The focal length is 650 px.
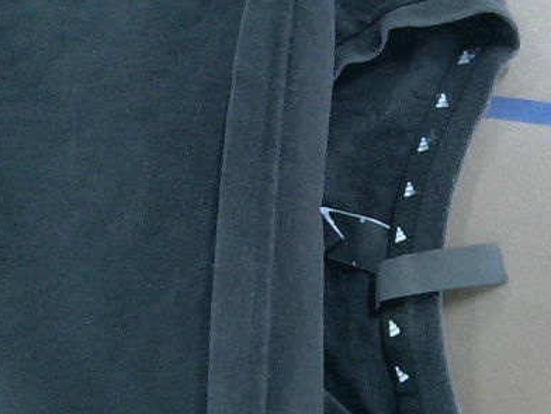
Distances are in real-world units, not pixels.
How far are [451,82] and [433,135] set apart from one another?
0.025 meters

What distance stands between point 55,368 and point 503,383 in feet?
0.607

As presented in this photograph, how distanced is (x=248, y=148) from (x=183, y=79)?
0.202 ft

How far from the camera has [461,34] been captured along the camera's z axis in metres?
0.275

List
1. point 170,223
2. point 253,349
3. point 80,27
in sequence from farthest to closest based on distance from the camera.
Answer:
point 80,27, point 170,223, point 253,349

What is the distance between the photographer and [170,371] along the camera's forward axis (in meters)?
0.269

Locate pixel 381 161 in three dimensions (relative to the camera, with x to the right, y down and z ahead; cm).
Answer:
(4.5, -1.9, 27.4)

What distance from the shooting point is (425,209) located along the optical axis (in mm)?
263

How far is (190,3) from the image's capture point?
30.4cm

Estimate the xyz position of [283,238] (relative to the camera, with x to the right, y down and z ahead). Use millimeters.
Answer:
(3, 12, 246)

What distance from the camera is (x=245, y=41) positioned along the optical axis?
0.883ft

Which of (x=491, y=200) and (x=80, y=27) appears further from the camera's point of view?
(x=80, y=27)

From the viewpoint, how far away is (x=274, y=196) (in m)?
0.249

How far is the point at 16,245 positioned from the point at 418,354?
0.179 m

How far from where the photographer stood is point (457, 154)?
0.864 feet

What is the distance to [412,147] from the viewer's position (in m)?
0.272

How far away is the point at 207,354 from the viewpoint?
0.268m

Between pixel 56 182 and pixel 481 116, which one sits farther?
pixel 56 182

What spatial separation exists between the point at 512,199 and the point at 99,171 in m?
0.179

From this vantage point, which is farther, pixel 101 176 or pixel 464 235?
pixel 101 176

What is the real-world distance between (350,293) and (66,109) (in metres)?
0.154

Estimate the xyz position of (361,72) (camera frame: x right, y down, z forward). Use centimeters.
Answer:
(3.8, -5.8, 28.3)

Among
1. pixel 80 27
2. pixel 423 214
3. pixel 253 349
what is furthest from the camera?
pixel 80 27
